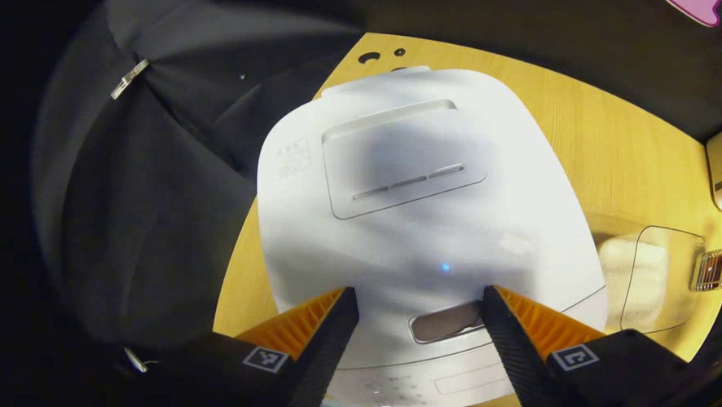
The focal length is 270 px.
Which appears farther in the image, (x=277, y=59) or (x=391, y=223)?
(x=277, y=59)

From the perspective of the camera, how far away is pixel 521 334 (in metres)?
0.084

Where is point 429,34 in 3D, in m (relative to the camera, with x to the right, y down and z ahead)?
(0.115, -0.377, 0.401)

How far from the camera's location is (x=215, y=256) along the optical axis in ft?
2.336

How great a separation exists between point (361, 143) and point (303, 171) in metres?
0.048

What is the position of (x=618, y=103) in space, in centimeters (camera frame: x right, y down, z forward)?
(50.6, -22.7, 29.3)

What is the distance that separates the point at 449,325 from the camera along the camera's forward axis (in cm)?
13.2

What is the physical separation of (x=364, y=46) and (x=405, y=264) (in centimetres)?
53.1

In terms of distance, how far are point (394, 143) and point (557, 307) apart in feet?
0.546

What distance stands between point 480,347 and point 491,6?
0.453 m

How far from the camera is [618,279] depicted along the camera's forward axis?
200mm

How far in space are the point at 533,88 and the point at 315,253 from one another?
18.86 inches

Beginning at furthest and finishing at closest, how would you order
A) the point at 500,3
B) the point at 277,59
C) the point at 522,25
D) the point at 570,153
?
1. the point at 277,59
2. the point at 570,153
3. the point at 522,25
4. the point at 500,3

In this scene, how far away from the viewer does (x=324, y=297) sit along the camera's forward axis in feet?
0.457

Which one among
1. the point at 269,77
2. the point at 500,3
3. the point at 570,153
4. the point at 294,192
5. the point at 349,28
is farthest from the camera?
the point at 269,77

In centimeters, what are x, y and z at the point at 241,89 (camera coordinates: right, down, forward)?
(-33.6, -32.6, 58.4)

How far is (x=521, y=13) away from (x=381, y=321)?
447 mm

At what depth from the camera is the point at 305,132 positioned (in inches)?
7.82

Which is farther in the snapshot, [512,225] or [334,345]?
[512,225]

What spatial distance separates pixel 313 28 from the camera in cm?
43.1

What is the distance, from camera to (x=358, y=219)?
164 mm

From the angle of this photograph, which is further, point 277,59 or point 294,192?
point 277,59

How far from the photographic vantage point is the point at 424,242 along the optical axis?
0.491 feet
